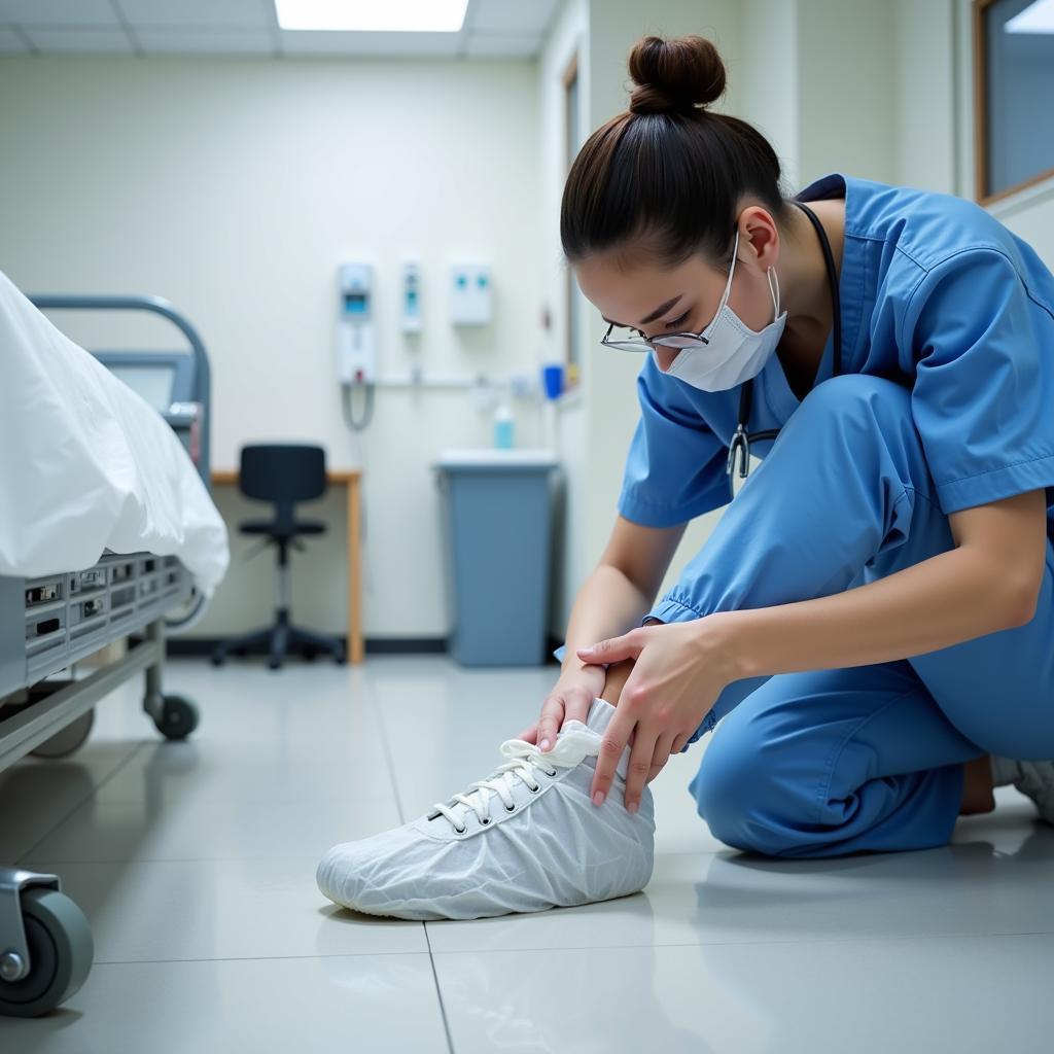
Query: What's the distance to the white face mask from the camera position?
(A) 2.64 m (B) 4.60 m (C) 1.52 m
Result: C
